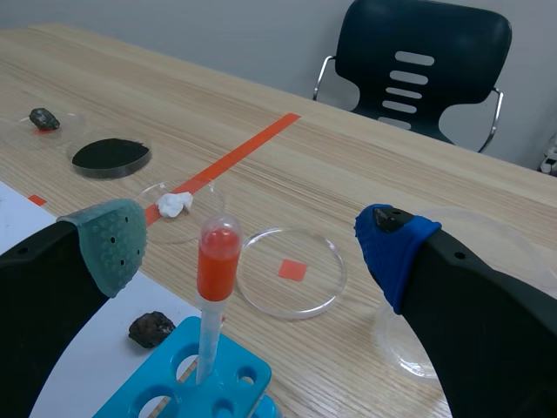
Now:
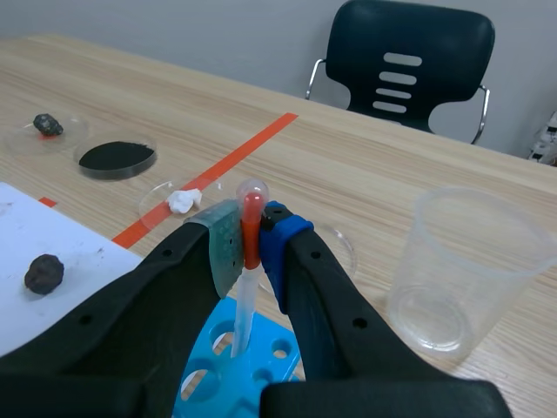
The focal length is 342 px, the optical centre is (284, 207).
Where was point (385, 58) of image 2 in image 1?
[397, 57]
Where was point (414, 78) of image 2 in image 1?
[426, 78]
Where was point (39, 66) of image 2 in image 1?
[43, 57]
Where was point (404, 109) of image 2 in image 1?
[414, 109]
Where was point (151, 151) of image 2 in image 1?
[146, 150]
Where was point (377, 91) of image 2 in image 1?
[387, 89]
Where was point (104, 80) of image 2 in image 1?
[106, 73]
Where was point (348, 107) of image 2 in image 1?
[356, 106]
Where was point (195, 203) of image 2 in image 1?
[185, 207]
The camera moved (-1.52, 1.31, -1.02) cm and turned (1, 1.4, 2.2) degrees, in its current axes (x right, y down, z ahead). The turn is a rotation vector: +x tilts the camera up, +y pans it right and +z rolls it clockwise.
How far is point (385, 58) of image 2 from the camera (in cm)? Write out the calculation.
Same point in image 1: (397, 57)
Lens distortion: small
With the camera's turn undone = (397, 57) rotated by (-1, -1.4, -2.2) degrees = (381, 61)
Parallax in x = 381 - 385 = -4 px, too small to triangulate
Estimated depth ~ 102.6 cm
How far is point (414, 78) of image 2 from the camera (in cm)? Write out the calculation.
Same point in image 1: (426, 78)
Lens distortion: small
With the camera's turn undone = (426, 78) rotated by (-1, -1.4, -2.2) degrees = (411, 81)
Parallax in x = 411 - 414 = -3 px, too small to triangulate
Estimated depth ~ 102.8 cm
